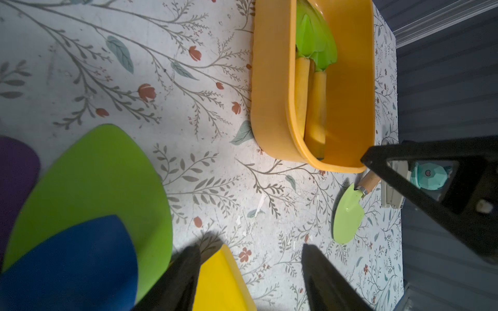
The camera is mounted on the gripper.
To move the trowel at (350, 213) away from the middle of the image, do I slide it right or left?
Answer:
right
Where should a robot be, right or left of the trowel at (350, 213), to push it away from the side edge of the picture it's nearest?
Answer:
right
